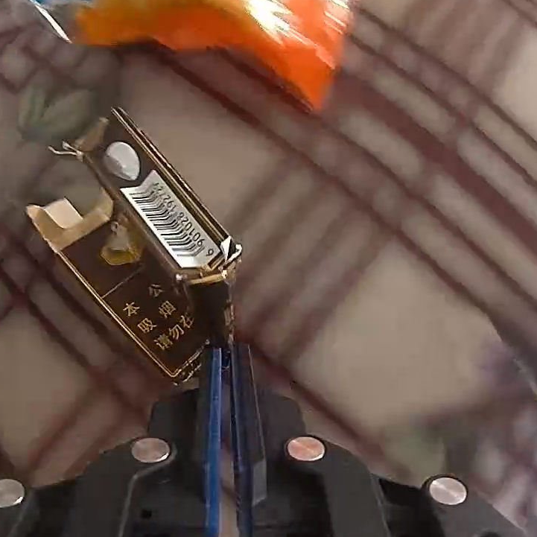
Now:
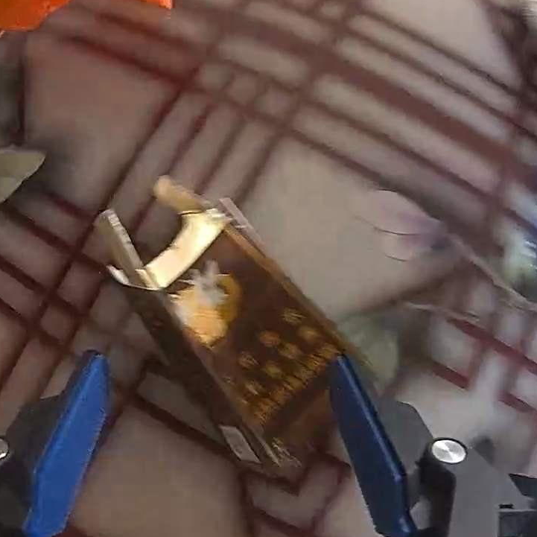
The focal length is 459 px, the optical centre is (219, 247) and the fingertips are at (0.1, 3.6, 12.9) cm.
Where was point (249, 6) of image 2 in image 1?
[375, 74]
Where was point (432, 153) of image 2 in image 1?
[522, 276]
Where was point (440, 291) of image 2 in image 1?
[494, 413]
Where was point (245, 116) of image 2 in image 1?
[356, 208]
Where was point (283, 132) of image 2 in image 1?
[392, 233]
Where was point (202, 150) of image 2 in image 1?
[306, 235]
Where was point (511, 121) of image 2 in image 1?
out of view
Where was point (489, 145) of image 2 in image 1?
out of view
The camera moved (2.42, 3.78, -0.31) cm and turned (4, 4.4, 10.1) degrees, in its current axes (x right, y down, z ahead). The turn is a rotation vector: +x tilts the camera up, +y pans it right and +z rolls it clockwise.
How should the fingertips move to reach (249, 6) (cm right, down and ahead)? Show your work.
In image 1: (375, 74)
Lens distortion: too large to triangulate
Depth ≈ 17.9 cm
Right of the camera ≈ 1.3 cm
Down from the camera ≈ -10.5 cm
From the fingertips = (right, down, depth) − fingertips = (1.3, -10.5, 17.9) − (0.1, 3.6, 12.9) = (1.2, -14.1, 5.0) cm
If I closed now, would that point be between the fingertips? no
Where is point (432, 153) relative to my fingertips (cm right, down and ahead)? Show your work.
In image 1: (522, 276)
Lens distortion: large, but it has little effect on this depth
Corrected for the turn = (522, 276) rotated by (-4, -4.4, -10.1) degrees = (478, 258)
Shift in y = 258 − 153 = 105 px
Pixels from centre = 258 − 247 = 11 px
Depth = (focal length × move down − pixels from centre × move ahead) ÷ shift = (459 × 3.78 − 11 × (-0.31)) ÷ 105 = (1735.02 − (-3.41)) ÷ 105 = 1738.43 ÷ 105 = 16.6 cm
Right of the camera ≈ 8.5 cm
Down from the camera ≈ -3.8 cm
From the fingertips = (right, down, depth) − fingertips = (8.5, -3.8, 16.6) − (0.1, 3.6, 12.9) = (8.4, -7.4, 3.7) cm
If I closed now, would that point be between the fingertips? no
